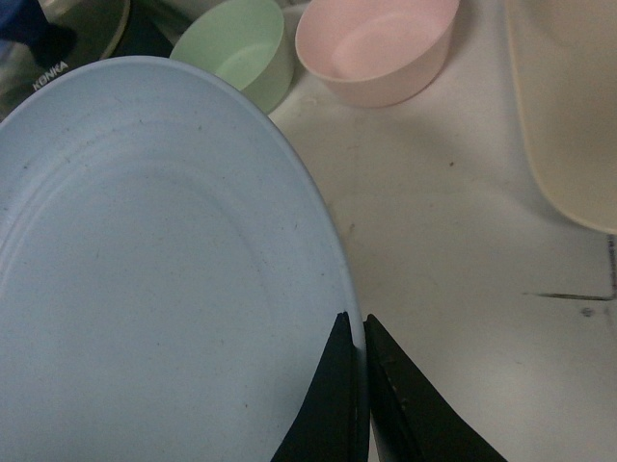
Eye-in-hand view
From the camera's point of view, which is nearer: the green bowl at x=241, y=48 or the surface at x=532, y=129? the surface at x=532, y=129
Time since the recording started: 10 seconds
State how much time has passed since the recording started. 10 seconds
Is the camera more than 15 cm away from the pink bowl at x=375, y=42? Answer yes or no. yes
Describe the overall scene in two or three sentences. Several pieces of plain dishware sit on a pale, slightly marked surface, including a large pale plate, a green bowl, a pink bowl and part of a cream-colored container. Dark gripper fingers reach in from the bottom and straddle the rim of the plate. Part of a shiny pot-like object with the word KONKA shows in the top left corner.
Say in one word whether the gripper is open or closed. Closed
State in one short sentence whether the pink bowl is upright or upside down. The pink bowl is upright.
